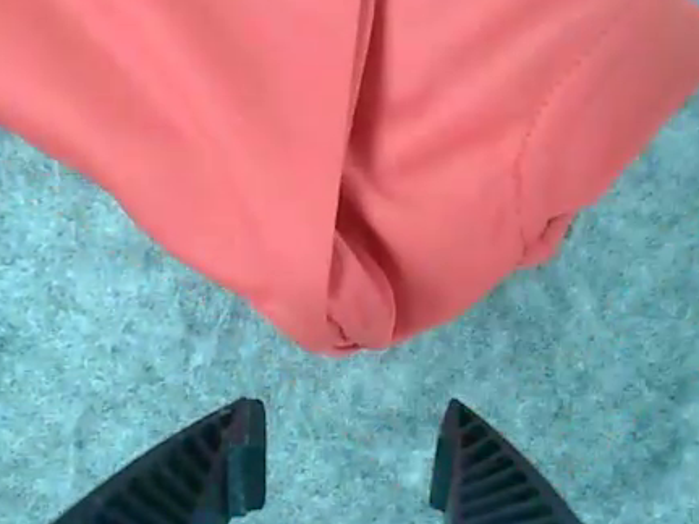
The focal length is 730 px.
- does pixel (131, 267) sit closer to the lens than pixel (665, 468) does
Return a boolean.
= True
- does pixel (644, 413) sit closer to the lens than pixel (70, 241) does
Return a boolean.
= False
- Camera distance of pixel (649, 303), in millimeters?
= 199
